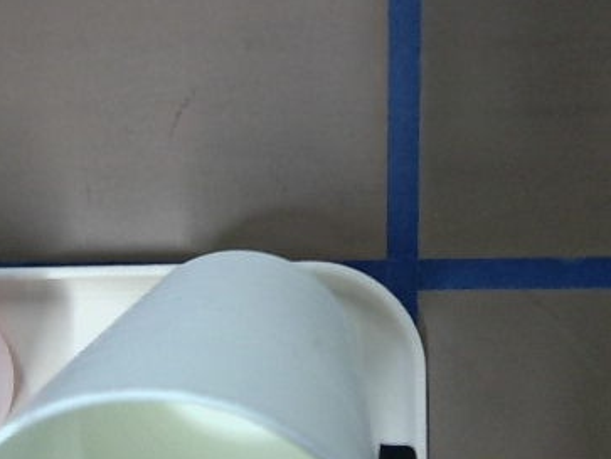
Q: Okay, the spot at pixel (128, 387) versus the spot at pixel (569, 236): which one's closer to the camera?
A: the spot at pixel (128, 387)
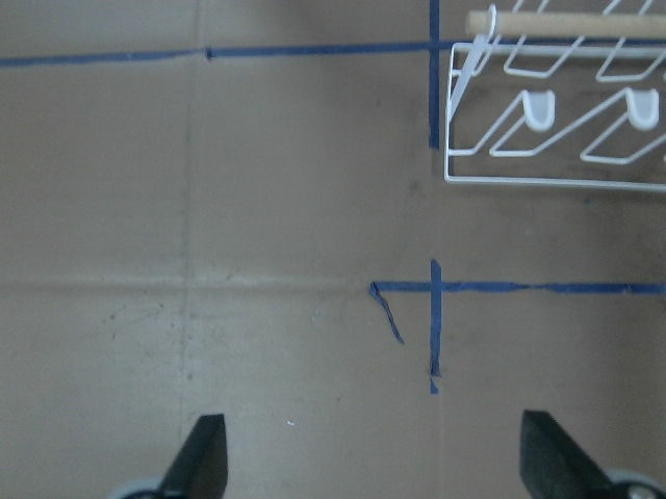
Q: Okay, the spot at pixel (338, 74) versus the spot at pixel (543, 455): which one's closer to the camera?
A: the spot at pixel (543, 455)
